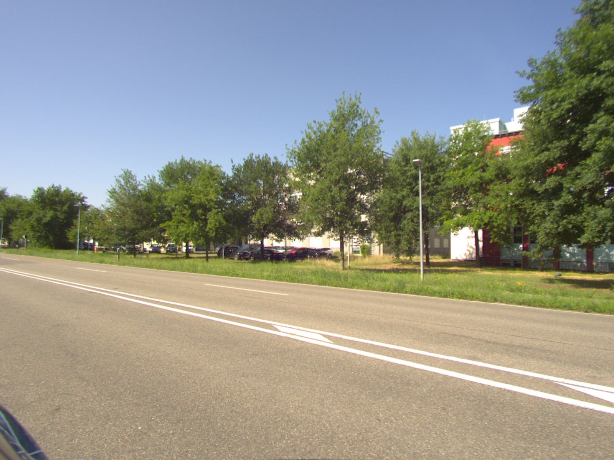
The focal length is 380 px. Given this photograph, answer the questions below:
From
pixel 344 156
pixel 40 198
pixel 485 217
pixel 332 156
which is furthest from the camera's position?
pixel 40 198

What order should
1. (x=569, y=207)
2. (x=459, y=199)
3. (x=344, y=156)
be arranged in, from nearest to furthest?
(x=569, y=207) → (x=344, y=156) → (x=459, y=199)

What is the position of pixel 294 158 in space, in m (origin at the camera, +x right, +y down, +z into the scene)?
(-0.79, -4.48, 24.44)

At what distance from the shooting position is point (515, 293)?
38.6ft

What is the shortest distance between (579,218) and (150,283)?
16.8m

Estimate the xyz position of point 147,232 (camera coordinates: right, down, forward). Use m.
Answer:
(-18.20, 0.28, 43.89)

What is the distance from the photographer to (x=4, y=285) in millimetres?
12748

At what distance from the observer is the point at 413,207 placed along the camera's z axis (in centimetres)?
3331

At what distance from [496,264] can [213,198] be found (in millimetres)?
28340

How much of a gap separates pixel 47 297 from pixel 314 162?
1652 cm

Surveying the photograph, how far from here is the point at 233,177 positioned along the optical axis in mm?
36755

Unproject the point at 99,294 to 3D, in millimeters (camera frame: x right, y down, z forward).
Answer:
(-5572, 1692, 10296)

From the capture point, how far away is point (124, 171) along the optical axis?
44.6 m

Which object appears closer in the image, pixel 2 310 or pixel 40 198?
pixel 2 310

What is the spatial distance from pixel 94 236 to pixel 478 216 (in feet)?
131

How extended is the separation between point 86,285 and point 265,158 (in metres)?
29.1

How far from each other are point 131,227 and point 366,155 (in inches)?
1233

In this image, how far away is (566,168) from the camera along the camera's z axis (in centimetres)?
1592

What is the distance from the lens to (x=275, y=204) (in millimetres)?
36570

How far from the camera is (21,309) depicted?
8.19 m

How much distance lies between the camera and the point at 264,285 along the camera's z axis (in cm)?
1450

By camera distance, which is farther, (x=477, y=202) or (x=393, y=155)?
(x=393, y=155)
